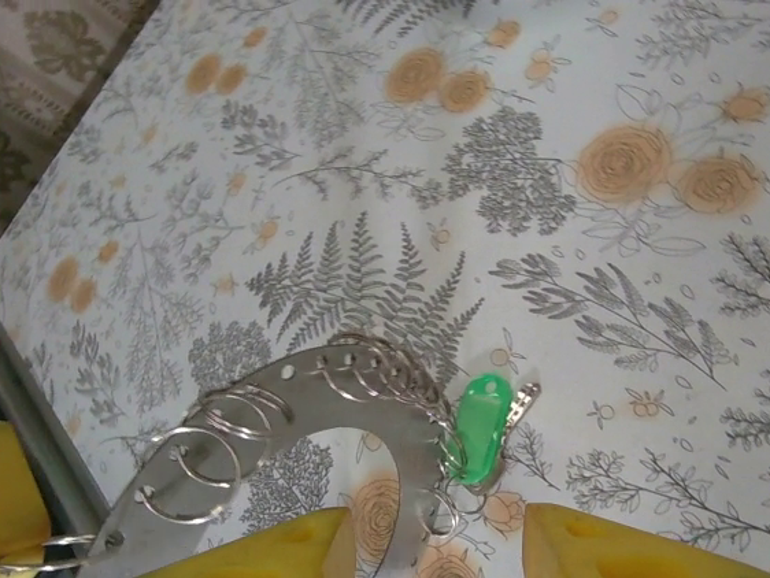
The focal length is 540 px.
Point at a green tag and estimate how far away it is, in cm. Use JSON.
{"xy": [485, 404], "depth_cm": 22.5}
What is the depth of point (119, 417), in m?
0.345
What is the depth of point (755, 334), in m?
0.197
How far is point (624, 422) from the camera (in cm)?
20.8
